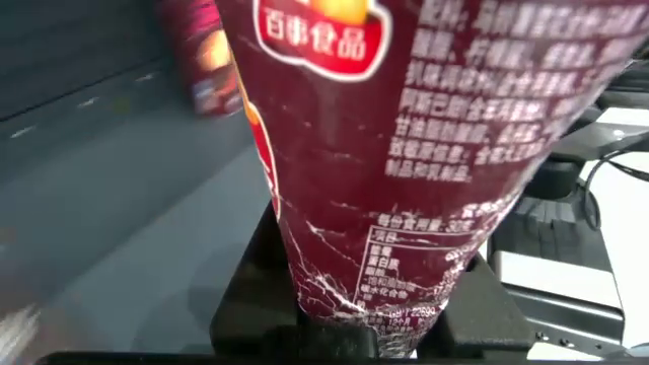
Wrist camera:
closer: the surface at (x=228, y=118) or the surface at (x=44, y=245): the surface at (x=44, y=245)
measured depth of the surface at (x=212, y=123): 16.4 in
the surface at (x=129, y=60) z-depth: 15.1 in
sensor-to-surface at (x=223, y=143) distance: 15.4 in
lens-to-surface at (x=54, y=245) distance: 10.6 in
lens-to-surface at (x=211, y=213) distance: 12.3 in
